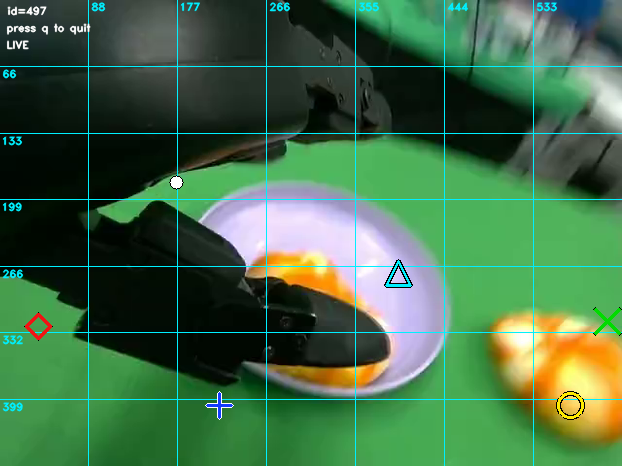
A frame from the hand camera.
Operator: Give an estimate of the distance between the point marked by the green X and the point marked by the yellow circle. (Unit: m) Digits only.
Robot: 0.163
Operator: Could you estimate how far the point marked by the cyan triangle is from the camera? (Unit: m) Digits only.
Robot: 0.327
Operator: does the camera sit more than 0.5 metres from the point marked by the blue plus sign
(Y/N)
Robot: N
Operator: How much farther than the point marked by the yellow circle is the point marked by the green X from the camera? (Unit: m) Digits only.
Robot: 0.115
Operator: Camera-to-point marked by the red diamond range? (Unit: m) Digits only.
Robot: 0.220
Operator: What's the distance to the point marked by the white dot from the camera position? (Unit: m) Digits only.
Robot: 0.349
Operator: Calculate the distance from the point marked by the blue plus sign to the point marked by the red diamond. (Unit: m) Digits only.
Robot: 0.115
